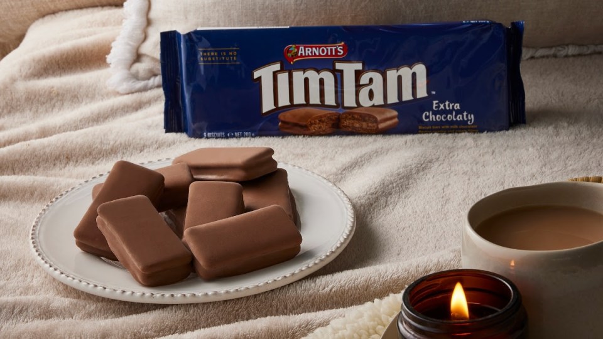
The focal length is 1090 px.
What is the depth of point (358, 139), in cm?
77.7
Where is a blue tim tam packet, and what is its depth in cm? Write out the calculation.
Position in the image: (344, 79)
Endpoints: (163, 84), (520, 76)
Apparent size = √((520 − 163)² + (84 − 76)²) = 357 px
True size ≈ 25.5 cm
Distance = focal length × true size / apparent size = 1090 × 25.5 / 357 = 77.9 cm
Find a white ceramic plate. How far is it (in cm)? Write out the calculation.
Position in the image: (118, 282)
Endpoints: (38, 259), (352, 234)
Apparent size = √((352 − 38)² + (259 − 234)²) = 315 px
True size ≈ 17.7 cm
Distance = focal length × true size / apparent size = 1090 × 17.7 / 315 = 61.2 cm
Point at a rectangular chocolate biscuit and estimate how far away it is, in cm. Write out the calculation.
Position in the image: (243, 243)
Endpoints: (193, 254), (298, 231)
Apparent size = √((298 − 193)² + (254 − 231)²) = 107 px
True size ≈ 5.8 cm
Distance = focal length × true size / apparent size = 1090 × 5.8 / 107 = 59.1 cm
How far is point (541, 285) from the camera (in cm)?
45.1
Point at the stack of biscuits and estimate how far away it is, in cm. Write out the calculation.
Position in the image: (198, 215)
Endpoints: (73, 231), (294, 207)
Apparent size = √((294 − 73)² + (231 − 207)²) = 222 px
True size ≈ 12.4 cm
Distance = focal length × true size / apparent size = 1090 × 12.4 / 222 = 60.9 cm
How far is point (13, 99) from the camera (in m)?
0.846
